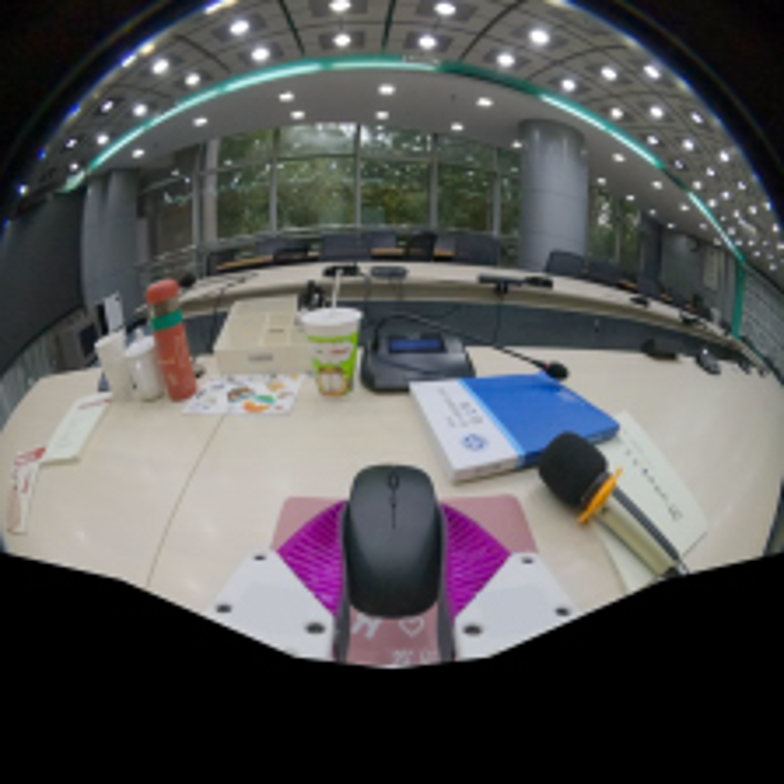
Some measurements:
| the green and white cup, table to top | 13.4 cm |
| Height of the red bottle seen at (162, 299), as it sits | 20.6 cm |
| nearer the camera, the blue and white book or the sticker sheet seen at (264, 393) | The blue and white book |
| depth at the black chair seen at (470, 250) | 313.0 cm |
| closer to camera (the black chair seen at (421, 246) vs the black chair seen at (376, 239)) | The black chair seen at (421, 246) |
